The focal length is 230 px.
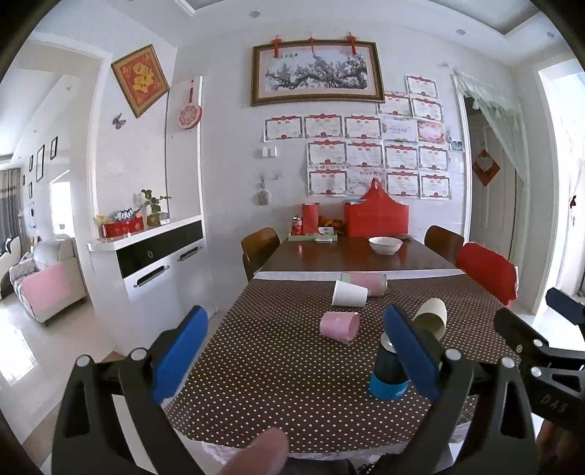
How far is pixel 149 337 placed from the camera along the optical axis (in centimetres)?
102.9

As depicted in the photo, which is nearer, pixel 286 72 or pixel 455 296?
pixel 455 296

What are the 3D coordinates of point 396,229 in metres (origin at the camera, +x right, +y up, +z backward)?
(0.656, 0.093, -1.333)

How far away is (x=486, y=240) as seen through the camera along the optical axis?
6.207 feet

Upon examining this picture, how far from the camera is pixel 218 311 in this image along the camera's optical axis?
1.904m

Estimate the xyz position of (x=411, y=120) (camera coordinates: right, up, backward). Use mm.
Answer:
(869, 914, -1314)

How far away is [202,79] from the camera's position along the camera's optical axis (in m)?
1.392

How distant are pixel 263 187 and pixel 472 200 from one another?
95.98 inches

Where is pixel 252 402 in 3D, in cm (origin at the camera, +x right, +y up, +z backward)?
(-6.7, -25.6, -29.2)

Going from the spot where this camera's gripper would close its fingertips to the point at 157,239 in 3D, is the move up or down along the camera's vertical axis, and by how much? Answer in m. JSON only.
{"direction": "up", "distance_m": 0.064}

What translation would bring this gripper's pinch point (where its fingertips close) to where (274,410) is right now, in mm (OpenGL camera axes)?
(-30, -224, -148)

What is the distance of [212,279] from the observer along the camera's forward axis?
1.834m

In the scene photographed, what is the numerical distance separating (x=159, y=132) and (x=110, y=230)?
0.998m

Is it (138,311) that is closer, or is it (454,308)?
(454,308)

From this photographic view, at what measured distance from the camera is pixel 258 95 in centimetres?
139.6

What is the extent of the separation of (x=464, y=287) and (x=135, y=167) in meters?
1.984

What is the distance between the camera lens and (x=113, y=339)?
1038mm

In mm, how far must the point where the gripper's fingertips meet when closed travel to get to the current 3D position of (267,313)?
470

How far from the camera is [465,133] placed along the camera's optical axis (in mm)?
1250

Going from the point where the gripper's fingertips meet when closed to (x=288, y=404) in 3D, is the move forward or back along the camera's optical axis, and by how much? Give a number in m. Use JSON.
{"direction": "forward", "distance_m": 0.159}

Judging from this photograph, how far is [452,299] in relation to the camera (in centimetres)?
54.2

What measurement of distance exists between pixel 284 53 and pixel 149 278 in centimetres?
184.1

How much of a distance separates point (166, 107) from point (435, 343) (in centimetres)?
218.6

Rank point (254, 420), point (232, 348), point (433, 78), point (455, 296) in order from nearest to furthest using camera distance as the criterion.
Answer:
point (254, 420) → point (232, 348) → point (455, 296) → point (433, 78)

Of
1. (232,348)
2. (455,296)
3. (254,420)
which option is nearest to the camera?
(254,420)

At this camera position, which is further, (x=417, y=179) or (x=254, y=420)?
(x=417, y=179)

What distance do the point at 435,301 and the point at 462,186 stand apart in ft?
4.925
